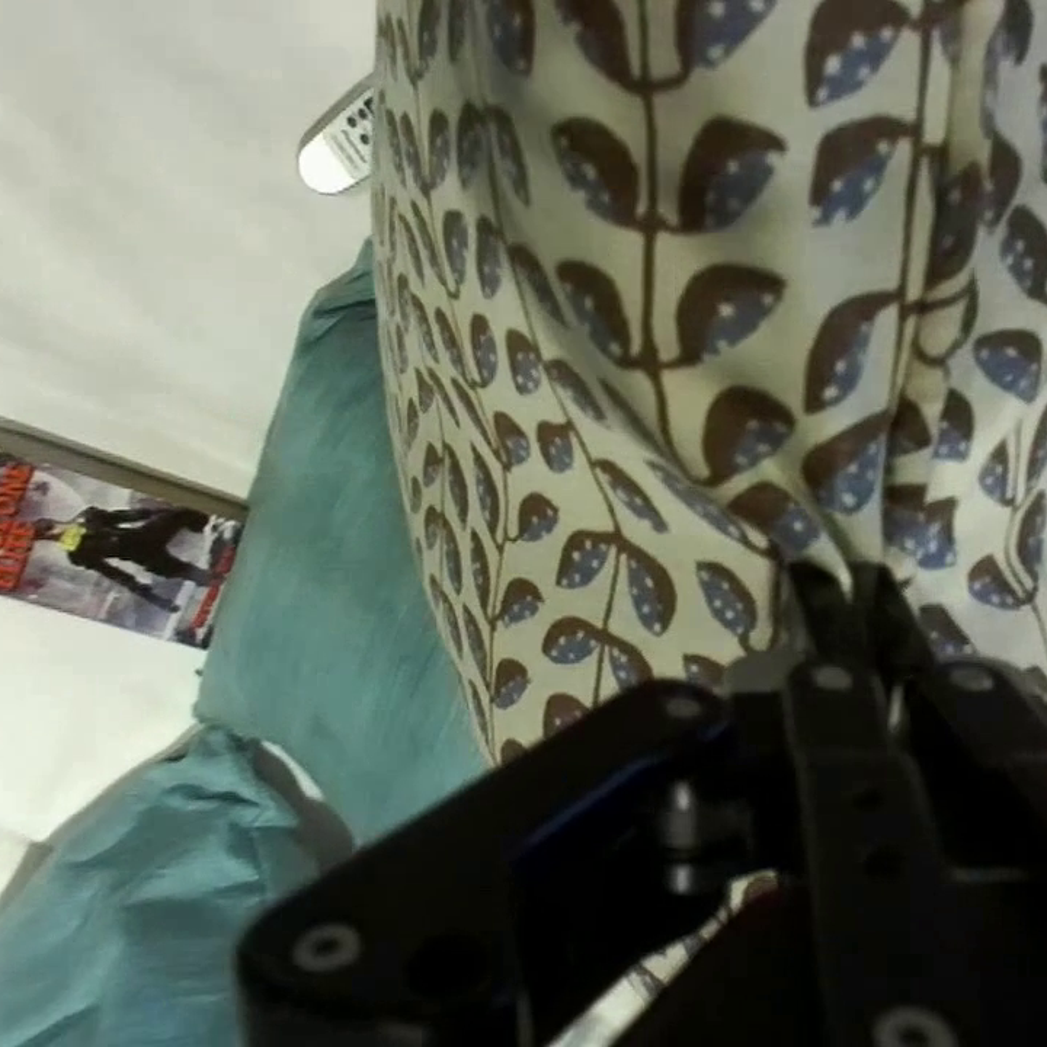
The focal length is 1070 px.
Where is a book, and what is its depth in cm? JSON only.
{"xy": [98, 540], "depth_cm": 68.5}
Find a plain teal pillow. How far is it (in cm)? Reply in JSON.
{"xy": [330, 678], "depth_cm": 64.5}
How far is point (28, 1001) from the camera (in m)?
0.74
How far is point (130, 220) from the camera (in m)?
0.63
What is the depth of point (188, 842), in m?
0.78
